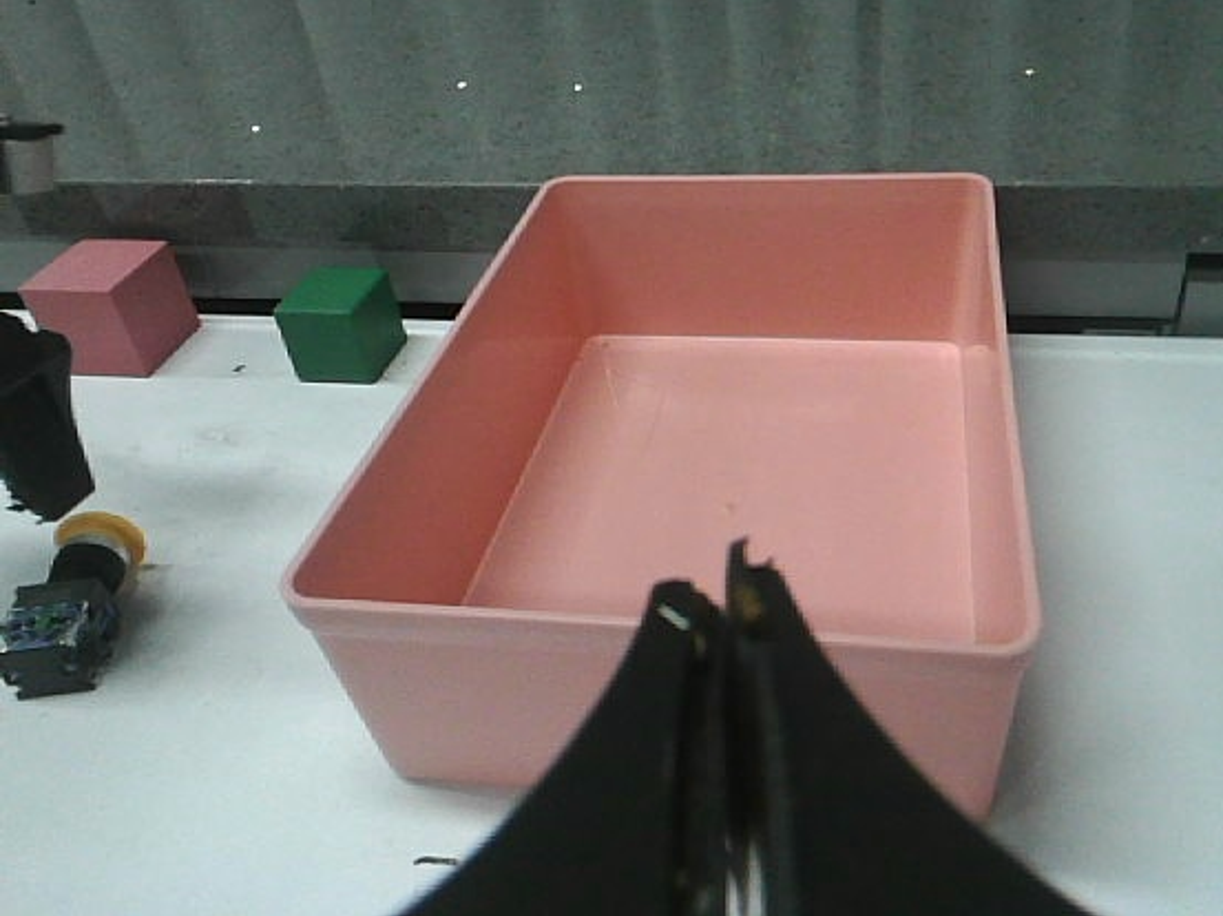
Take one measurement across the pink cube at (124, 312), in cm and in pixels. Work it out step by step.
Actual span ≈ 8.8 cm
Opposite edges: (75, 246), (161, 362)
Span in the image = √((161 − 75)² + (362 − 246)²) = 144 px
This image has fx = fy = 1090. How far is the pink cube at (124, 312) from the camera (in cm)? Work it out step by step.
Depth = focal length × actual span / span in the image = 1090 × 8.8 / 144 = 66.6 cm
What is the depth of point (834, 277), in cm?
59.9
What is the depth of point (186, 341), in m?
0.688
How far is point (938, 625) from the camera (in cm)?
44.9
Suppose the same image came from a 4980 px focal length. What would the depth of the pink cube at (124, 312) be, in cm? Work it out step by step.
Depth = focal length × actual span / span in the image = 4980 × 8.8 / 144 = 304.3 cm
